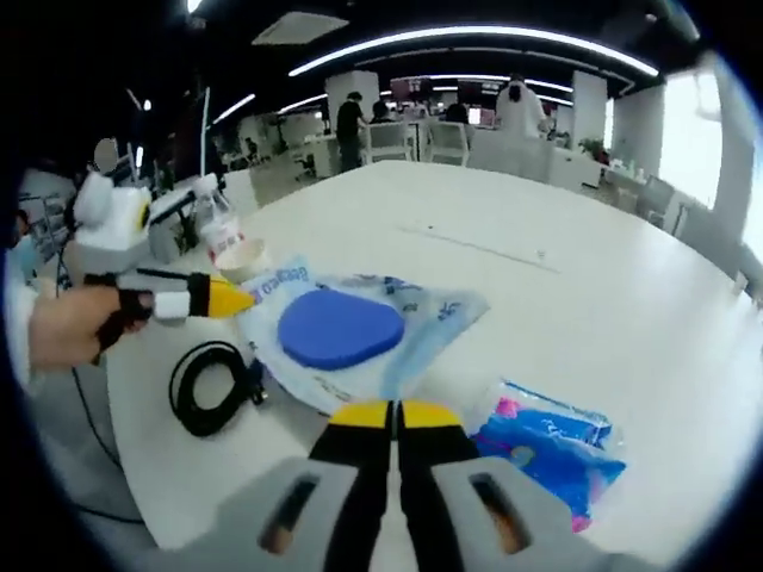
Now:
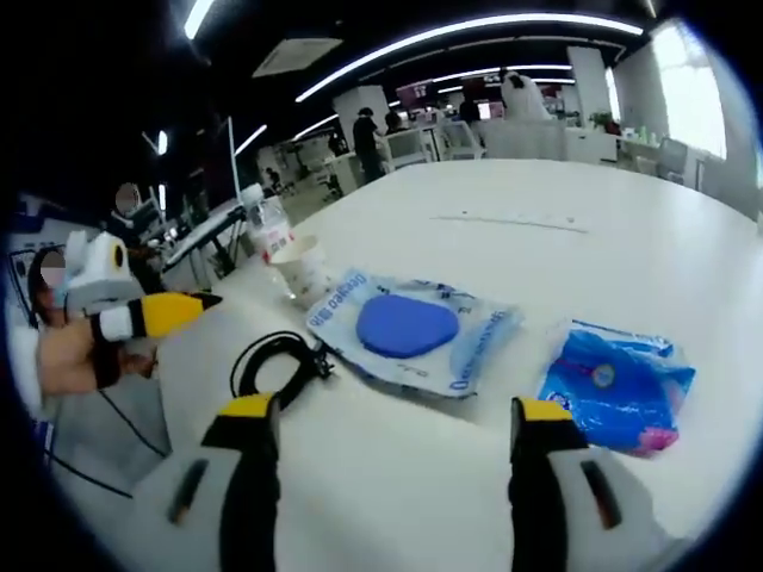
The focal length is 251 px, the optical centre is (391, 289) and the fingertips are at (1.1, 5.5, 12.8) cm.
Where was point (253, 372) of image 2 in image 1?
[191, 381]
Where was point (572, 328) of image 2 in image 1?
[504, 394]
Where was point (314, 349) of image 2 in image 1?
[248, 367]
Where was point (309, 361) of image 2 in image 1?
[244, 383]
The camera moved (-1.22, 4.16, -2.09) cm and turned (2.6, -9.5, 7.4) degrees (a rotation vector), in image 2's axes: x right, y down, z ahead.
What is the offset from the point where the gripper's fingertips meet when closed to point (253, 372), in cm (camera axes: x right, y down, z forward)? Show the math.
In image 1: (191, 381)
Lens distortion: too large to triangulate
Estimated depth ≈ 24.5 cm
Right of the camera ≈ -15.9 cm
Down from the camera ≈ 9.6 cm
Offset = (right, down, depth) - fingertips = (-15.9, 9.6, 24.5) - (1.1, 5.5, 12.8) = (-17.0, 4.1, 11.7) cm
Between the fingers? no
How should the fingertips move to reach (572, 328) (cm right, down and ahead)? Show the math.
In image 1: (504, 394)
Lens distortion: too large to triangulate
Estimated depth ≈ 18.5 cm
Right of the camera ≈ 16.7 cm
Down from the camera ≈ 3.6 cm
Offset = (right, down, depth) - fingertips = (16.7, 3.6, 18.5) - (1.1, 5.5, 12.8) = (15.6, -1.9, 5.7) cm
Between the fingers? no
